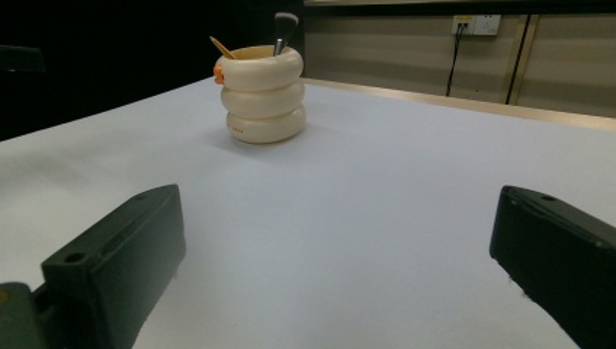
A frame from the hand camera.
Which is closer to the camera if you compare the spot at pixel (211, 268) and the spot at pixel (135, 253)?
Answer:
spot at pixel (135, 253)
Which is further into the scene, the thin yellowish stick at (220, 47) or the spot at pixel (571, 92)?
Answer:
spot at pixel (571, 92)
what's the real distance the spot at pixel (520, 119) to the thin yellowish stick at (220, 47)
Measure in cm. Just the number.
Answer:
36.9
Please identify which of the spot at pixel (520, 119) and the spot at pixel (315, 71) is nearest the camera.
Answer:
spot at pixel (520, 119)
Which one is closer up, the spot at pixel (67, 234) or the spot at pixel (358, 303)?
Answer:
spot at pixel (358, 303)
